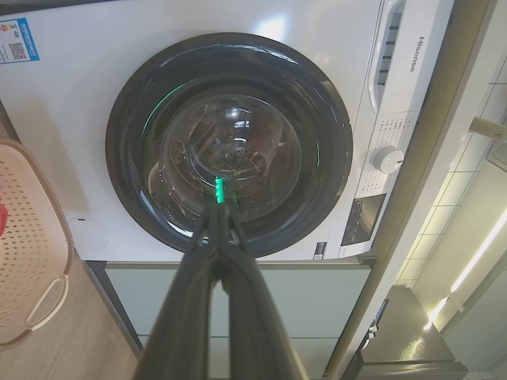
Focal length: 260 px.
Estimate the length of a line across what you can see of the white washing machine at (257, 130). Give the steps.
True size ≈ 81.1 cm
Endpoints: (16, 130), (412, 130)
Size in pixels = 412 - 16 = 396 px
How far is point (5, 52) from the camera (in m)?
0.466
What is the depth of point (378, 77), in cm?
43.5
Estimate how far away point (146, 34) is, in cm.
43.0
